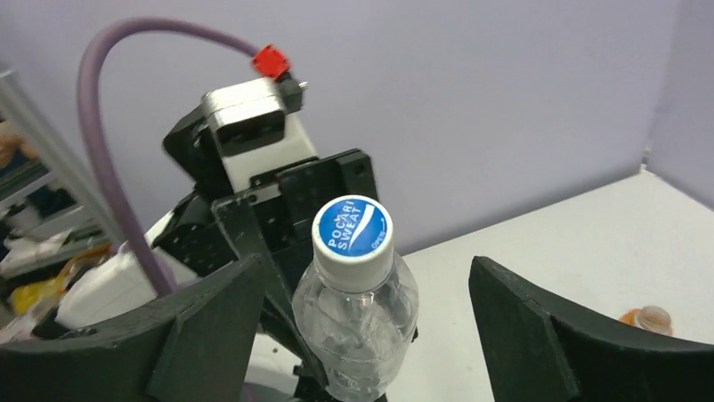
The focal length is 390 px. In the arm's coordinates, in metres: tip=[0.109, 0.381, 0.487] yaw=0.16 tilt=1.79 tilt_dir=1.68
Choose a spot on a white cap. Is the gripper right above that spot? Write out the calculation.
White cap: at (352, 225)
Where the gripper would land: (366, 260)
Offset right in the image ≈ -0.002 m
Offset up in the image ≈ 0.002 m
Image right, in the arm's axes = (cos(yaw), sin(yaw)) = (cos(0.16), sin(0.16)) = (0.987, 0.159)
Image up, in the arm's axes = (-sin(yaw), cos(yaw)) = (-0.159, 0.987)
Move = offset right × image right + offset up × image up = -0.002 × (0.987, 0.159) + 0.002 × (-0.159, 0.987) = (-0.002, 0.002) m
New position = tip + move = (0.109, 0.381) + (-0.002, 0.002) = (0.107, 0.383) m
Distance to move = √((-0.002)² + 0.002²) = 0.003 m
Lined up (within 0.02 m)? 0.003 < 0.02, so yes
